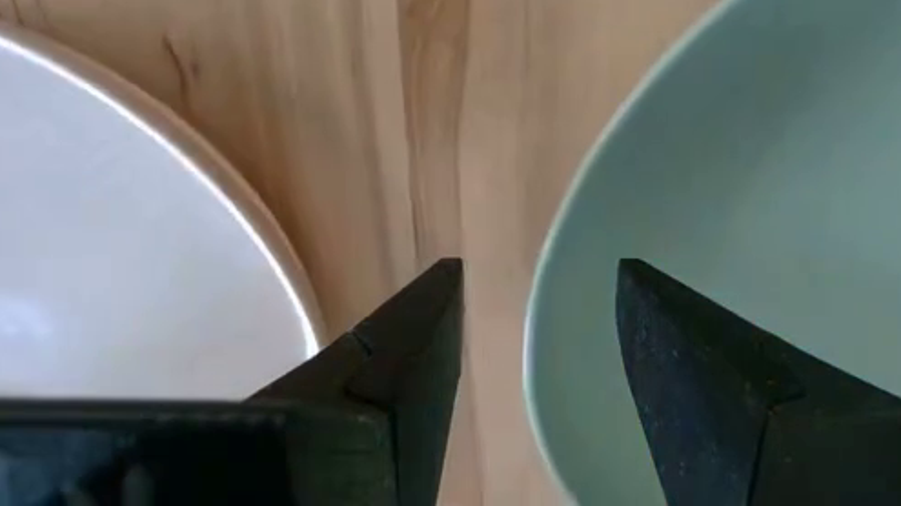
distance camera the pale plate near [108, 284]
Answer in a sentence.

That's 0.157 meters.

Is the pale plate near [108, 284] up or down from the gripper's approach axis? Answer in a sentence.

You'd move down.

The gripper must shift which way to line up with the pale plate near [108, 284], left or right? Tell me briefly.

Left, as far as I can tell.

